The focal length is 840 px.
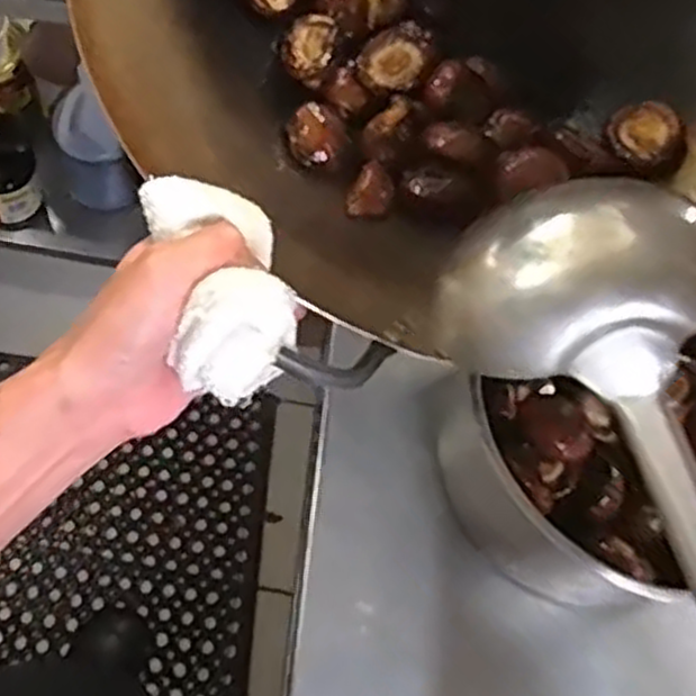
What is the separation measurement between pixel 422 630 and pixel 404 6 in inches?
15.44

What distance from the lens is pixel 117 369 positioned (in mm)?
351

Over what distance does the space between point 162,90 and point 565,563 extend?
36.3 cm

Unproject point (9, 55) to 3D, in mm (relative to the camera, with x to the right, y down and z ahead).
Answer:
(-538, -463, 1210)

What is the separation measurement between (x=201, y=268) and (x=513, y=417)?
0.253m

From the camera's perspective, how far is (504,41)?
0.563 metres

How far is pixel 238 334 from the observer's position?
33.9 cm

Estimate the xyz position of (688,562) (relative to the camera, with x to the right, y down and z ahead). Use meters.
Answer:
(0.128, 0.080, 0.382)

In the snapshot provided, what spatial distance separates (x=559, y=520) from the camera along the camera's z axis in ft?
1.690

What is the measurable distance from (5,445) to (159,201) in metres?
0.130

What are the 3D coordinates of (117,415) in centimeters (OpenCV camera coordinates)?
(-10.4, 3.0, 36.8)

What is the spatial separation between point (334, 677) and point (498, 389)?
7.84 inches

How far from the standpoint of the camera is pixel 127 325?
0.347 meters

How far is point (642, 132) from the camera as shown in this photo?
53.2cm

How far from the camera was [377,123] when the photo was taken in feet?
1.638

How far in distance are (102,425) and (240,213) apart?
11.6 centimetres

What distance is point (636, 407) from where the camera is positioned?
1.279 ft

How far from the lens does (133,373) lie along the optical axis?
357 mm
